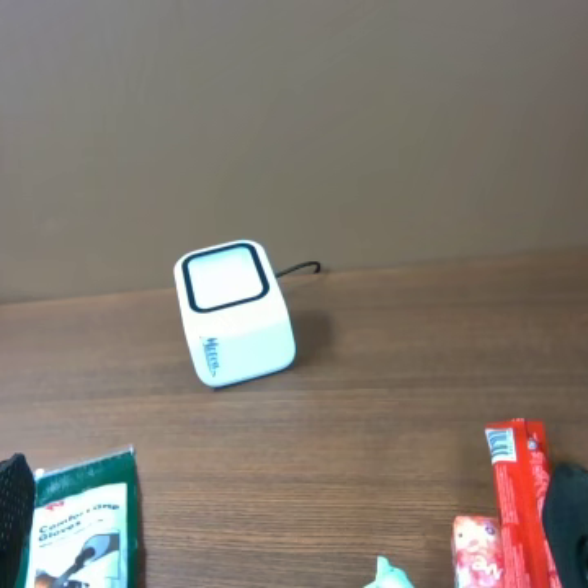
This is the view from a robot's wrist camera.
Question: Would a ruler show the white barcode scanner at <231, 296> as wider than 170mm? Write 1 for yes and 0 for no.
Answer: 0

